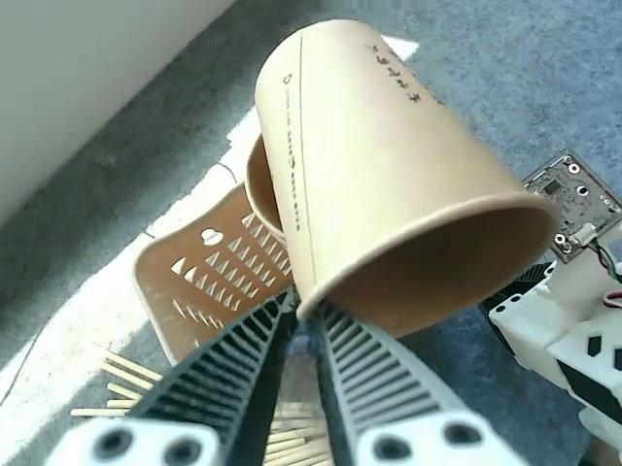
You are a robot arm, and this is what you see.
Distance, the basket seen at (210, 282) to the paper cup seen at (389, 185)? 190 millimeters.
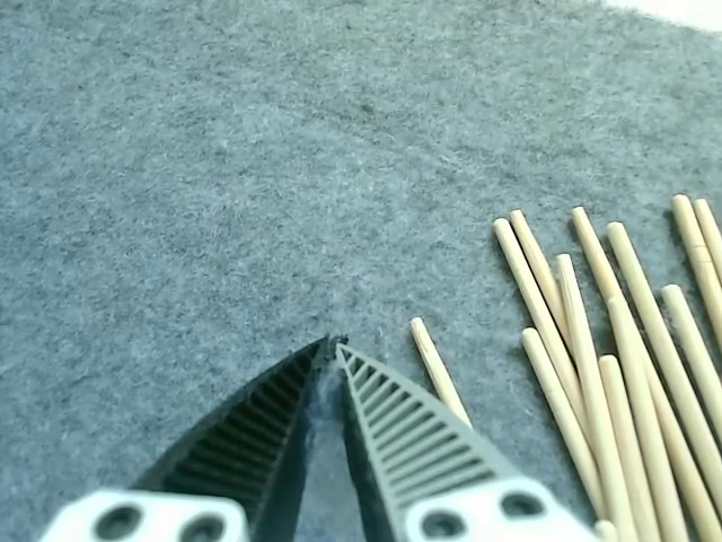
Distance, the surface at (407, 481) to the grey carpet seen at (170, 169)? 167 millimeters.
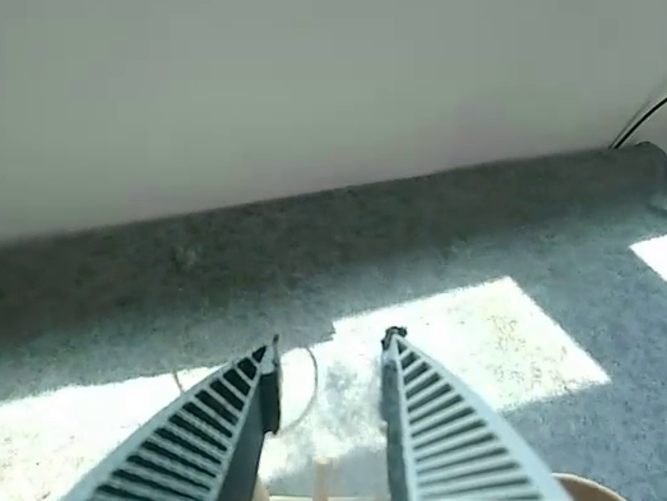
Distance, the surface at (4, 323) to the pale wall seen at (288, 73)? 274 millimeters.
